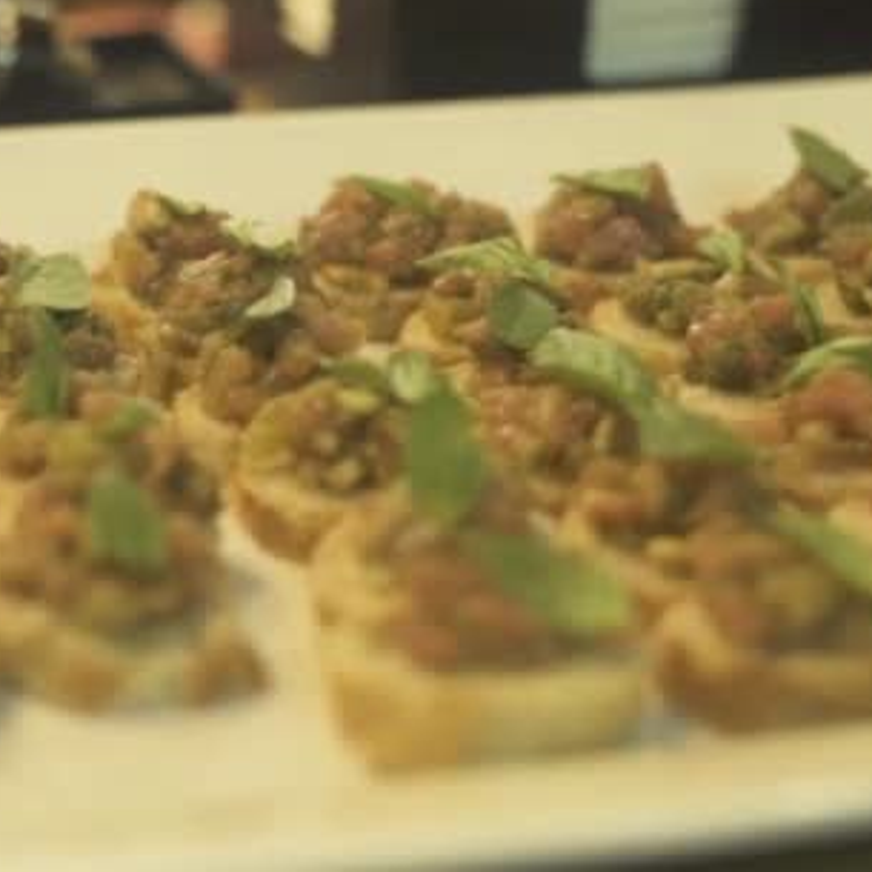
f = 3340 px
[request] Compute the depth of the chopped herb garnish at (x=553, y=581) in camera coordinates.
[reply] Around 57.9 centimeters.
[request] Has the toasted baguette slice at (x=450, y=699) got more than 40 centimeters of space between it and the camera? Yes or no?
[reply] Yes.
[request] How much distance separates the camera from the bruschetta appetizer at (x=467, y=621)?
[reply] Around 57.7 centimeters.
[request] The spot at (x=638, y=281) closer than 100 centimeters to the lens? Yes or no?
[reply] Yes.
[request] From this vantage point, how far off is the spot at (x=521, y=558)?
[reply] Around 58.0 centimeters.
